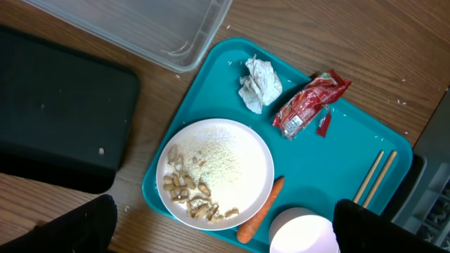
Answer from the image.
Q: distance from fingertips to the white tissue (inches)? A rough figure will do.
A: Around 10 in.
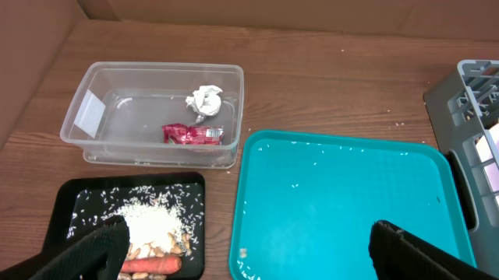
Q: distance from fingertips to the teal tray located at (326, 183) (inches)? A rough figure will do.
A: Around 17 in.
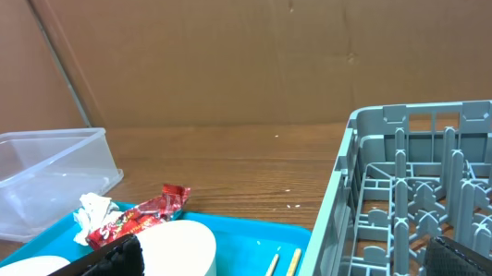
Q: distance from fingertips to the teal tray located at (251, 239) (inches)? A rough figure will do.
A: Around 11 in.
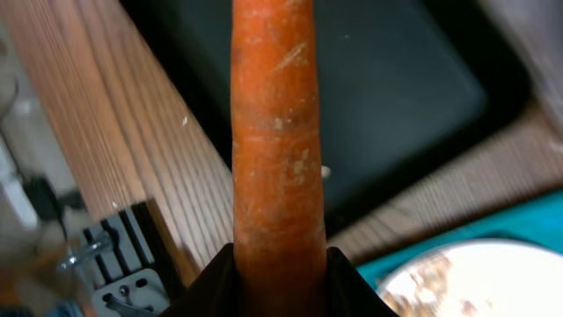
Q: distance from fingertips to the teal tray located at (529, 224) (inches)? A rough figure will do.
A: Around 8 in.
